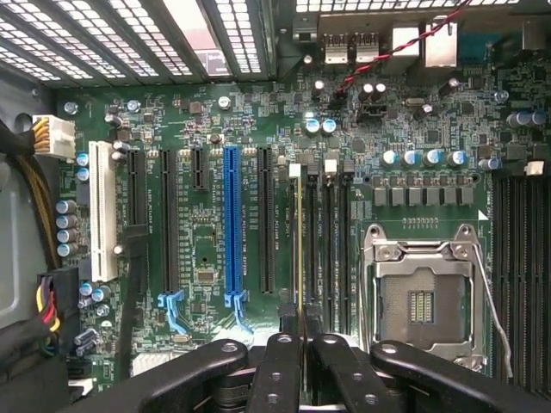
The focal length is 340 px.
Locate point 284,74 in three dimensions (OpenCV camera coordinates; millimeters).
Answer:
(6, -86, 213)

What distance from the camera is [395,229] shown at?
0.689ft

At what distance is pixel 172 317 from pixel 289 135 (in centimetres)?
13.3

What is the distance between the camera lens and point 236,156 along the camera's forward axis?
0.669ft

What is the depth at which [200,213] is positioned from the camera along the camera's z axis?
216mm

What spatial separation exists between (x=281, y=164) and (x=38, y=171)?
14.5 cm

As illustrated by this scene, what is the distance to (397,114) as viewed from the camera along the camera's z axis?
0.208 m

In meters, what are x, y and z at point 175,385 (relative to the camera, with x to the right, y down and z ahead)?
(-0.024, 0.043, 0.082)

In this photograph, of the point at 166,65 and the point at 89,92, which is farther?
the point at 89,92

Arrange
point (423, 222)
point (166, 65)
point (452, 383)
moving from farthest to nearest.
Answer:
point (423, 222)
point (166, 65)
point (452, 383)

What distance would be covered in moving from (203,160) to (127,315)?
10.6 cm

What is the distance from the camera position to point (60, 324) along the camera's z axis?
0.654 ft

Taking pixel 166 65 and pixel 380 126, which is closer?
pixel 166 65

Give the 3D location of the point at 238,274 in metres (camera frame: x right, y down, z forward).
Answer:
(-0.022, 0.038, 0.205)

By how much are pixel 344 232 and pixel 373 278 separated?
0.033 m

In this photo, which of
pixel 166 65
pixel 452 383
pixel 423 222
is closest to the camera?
pixel 452 383

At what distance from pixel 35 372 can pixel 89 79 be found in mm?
168

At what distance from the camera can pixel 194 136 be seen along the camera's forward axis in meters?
0.215

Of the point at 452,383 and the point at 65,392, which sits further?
the point at 65,392

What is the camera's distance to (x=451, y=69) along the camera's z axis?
182 millimetres

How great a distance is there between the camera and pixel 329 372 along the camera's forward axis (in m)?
0.090

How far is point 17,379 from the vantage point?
166mm

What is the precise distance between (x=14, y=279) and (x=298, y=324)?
0.170 meters
